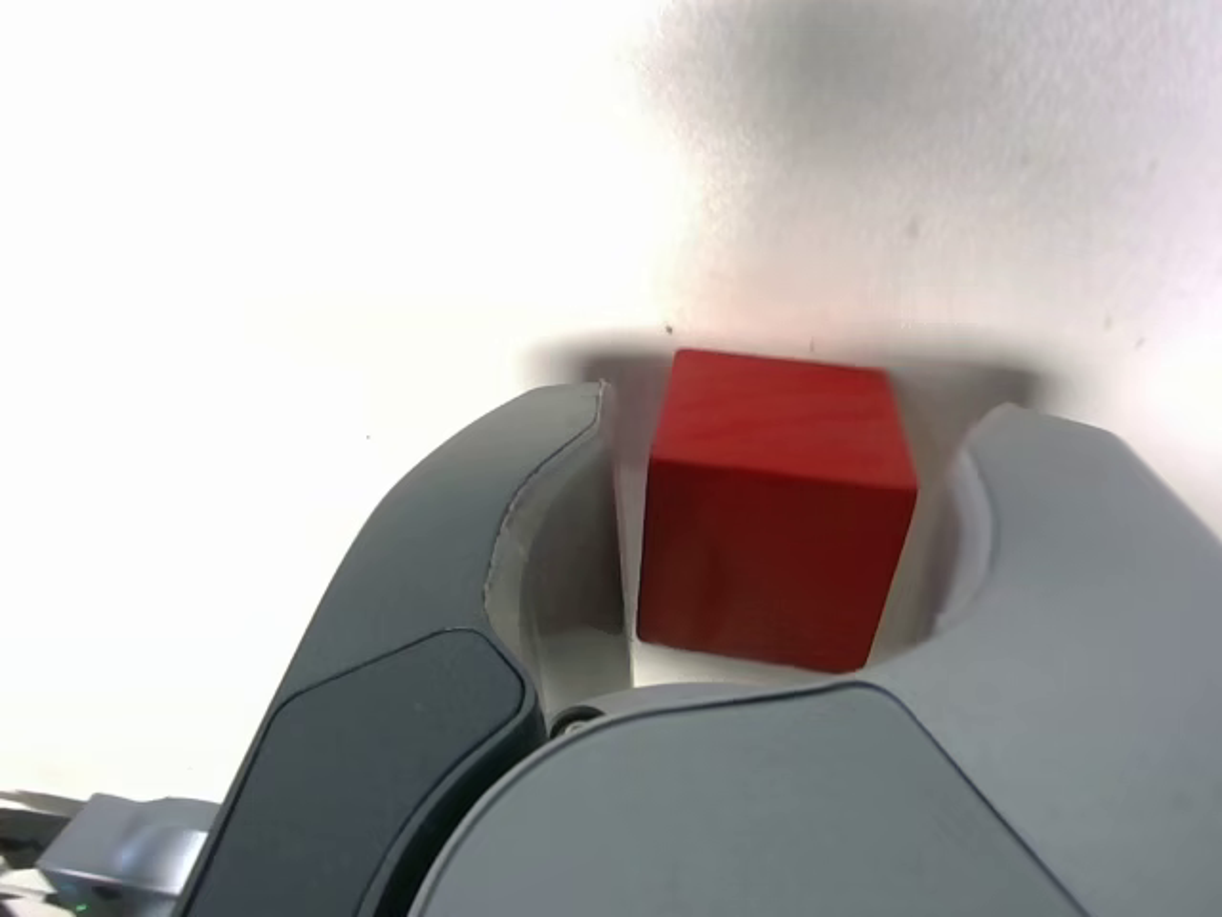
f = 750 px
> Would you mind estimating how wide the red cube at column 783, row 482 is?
3.7 centimeters.
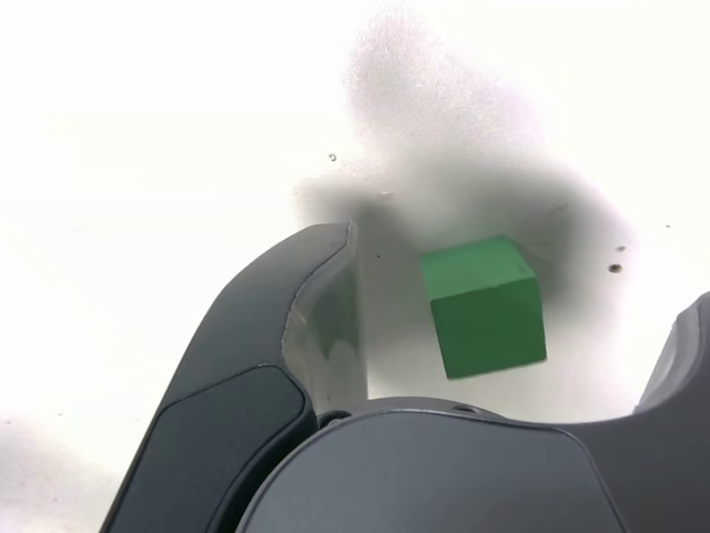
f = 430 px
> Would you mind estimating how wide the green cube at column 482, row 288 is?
3.9 centimeters.
